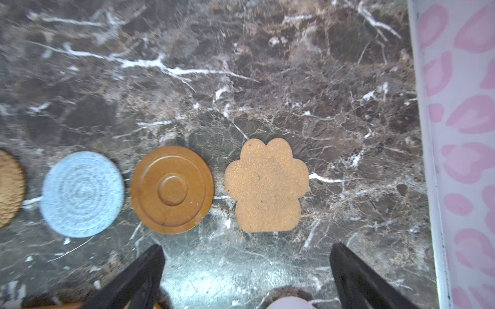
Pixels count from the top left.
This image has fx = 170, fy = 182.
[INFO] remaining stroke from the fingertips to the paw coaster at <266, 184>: 5 inches
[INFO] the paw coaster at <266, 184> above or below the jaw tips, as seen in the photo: above
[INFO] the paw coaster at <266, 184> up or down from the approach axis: down
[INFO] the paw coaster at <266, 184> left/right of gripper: right
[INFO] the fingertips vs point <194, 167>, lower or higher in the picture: lower
